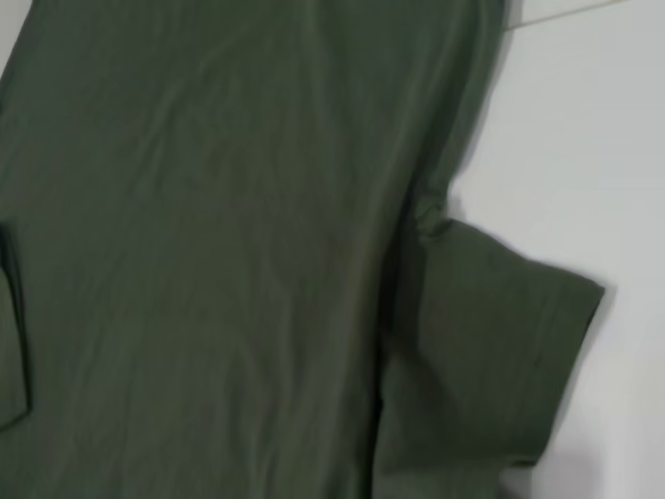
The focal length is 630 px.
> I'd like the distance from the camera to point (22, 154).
56.6 cm or so.
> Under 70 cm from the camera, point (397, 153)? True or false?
True
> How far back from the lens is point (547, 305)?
About 27.0 cm from the camera.
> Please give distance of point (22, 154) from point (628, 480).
I get 53.8 cm.
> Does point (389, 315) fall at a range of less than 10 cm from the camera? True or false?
False
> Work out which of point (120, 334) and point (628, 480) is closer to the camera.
Pretty sure it's point (628, 480).
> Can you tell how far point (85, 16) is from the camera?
Its depth is about 60.6 cm.
